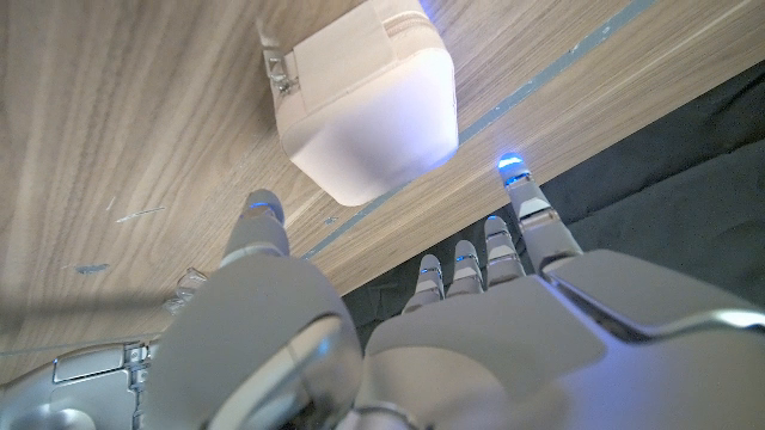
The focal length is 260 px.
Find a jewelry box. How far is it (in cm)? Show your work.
Location: (363, 102)
Opposite edges: (278, 127), (455, 76)
Size in pixels = √((455 − 278)² + (127 − 76)²) = 184 px
Actual size ≈ 9.0 cm
Distance = focal length × actual size ÷ size in pixels = 260 × 9.0 ÷ 184 = 12.7 cm
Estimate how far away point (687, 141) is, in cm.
41.7
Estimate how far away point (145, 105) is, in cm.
14.4
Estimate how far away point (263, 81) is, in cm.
15.4
